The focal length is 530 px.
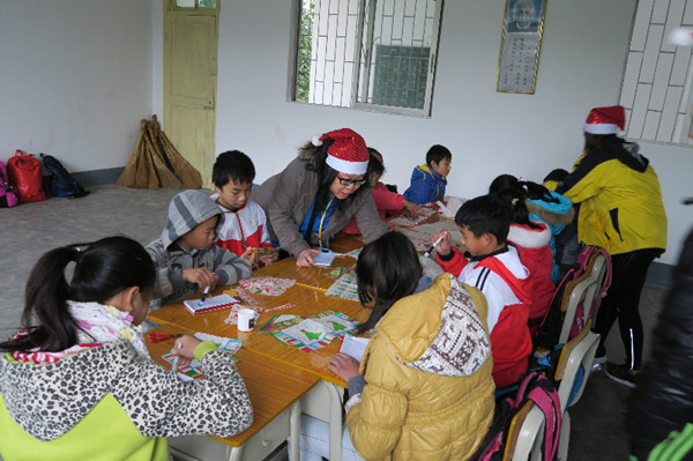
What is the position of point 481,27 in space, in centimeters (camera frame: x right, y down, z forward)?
(137, -207, 543)

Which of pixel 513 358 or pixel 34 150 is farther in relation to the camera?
pixel 34 150

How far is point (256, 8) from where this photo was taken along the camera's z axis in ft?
22.0

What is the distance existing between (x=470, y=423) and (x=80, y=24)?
710 cm

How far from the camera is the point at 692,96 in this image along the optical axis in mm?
4672

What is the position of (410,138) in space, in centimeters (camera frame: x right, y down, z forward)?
(72, -104, 602)

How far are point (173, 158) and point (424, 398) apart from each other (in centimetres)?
710

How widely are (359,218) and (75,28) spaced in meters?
5.57

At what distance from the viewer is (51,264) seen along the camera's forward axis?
1198 mm

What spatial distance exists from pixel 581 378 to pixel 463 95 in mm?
4394

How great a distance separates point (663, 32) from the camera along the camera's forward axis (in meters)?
4.79

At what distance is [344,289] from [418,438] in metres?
1.04

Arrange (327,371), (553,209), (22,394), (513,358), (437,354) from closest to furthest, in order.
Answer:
(22,394)
(437,354)
(327,371)
(513,358)
(553,209)

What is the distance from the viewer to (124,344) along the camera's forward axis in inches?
47.1

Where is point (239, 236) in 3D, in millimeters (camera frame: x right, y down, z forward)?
(-553, 30, 2762)

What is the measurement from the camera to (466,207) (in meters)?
2.22

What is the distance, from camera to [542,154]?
17.6ft

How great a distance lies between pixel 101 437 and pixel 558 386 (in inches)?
50.0

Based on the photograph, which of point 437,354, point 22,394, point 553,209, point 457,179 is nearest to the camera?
point 22,394

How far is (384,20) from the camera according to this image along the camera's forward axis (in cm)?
591

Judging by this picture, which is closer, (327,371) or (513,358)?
(327,371)

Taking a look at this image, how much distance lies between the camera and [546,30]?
16.8ft

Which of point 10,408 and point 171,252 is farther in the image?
point 171,252
